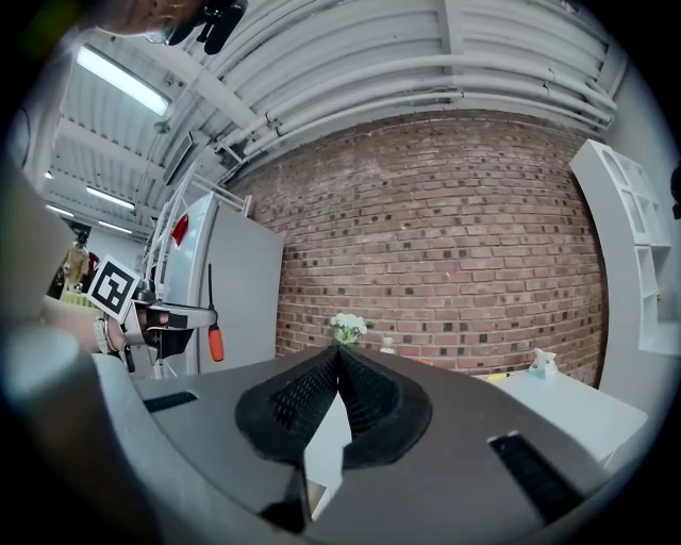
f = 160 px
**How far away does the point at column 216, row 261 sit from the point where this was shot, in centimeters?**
It's about 59.1 cm away.

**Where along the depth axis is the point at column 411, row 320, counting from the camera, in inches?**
About 28.1 in from the camera.

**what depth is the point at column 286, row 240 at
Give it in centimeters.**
111.9 cm or so.

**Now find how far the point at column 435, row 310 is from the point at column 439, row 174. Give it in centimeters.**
About 76.1 cm, straight-line.

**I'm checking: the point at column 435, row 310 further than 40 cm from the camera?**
Yes.

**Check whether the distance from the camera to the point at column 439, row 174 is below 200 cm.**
Yes.

